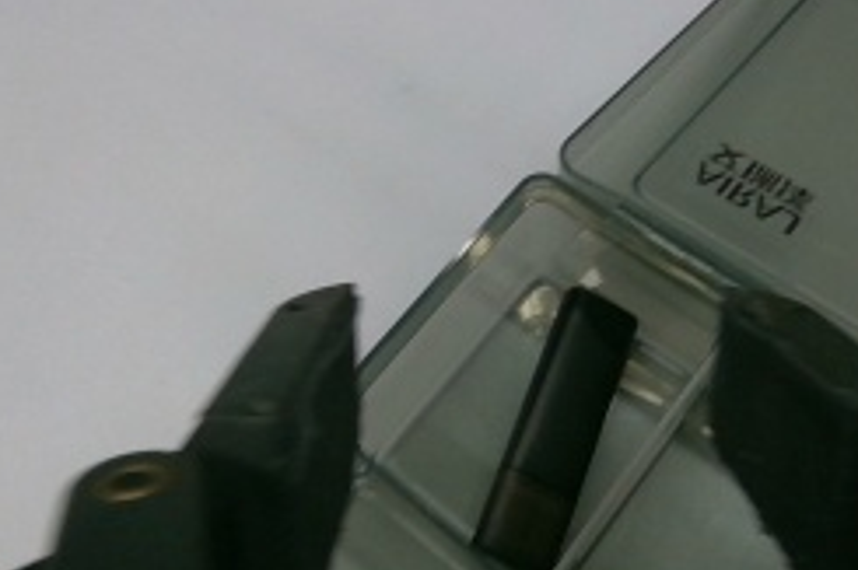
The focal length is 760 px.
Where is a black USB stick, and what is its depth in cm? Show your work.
Position in the image: (586, 347)
Opposite edges: (511, 563), (601, 299)
Size in the image = √((601 − 511)² + (563 − 299)²) = 279 px
True size ≈ 6.0 cm
Depth = focal length × true size / size in the image = 760 × 6.0 / 279 = 16.3 cm
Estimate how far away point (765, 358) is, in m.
0.088
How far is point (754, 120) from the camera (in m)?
0.183
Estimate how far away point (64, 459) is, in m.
0.177
